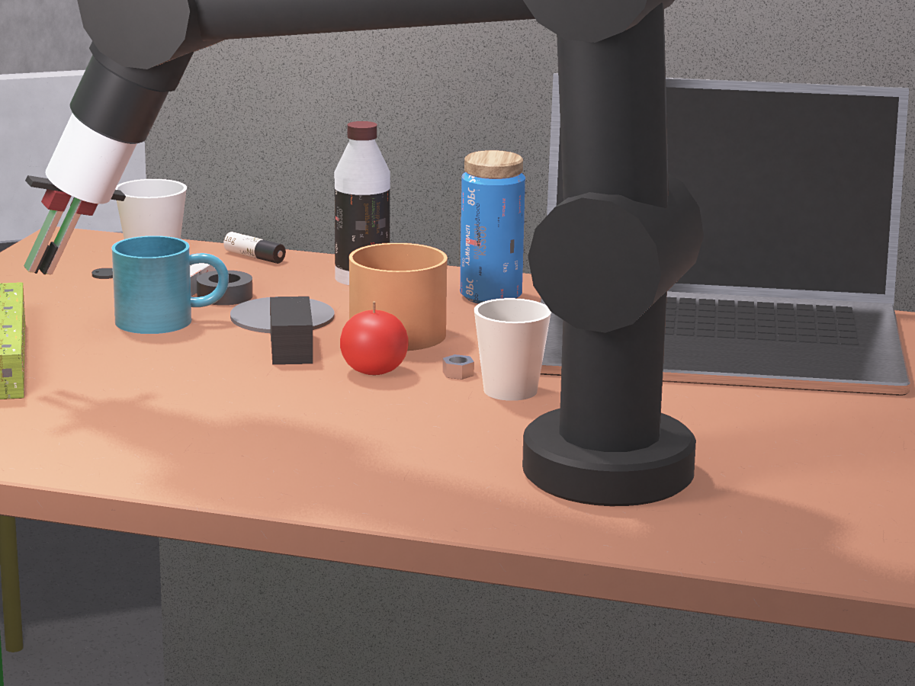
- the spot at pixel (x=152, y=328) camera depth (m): 1.97
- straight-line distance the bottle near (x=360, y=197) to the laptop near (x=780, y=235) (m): 0.42
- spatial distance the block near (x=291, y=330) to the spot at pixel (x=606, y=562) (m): 0.48
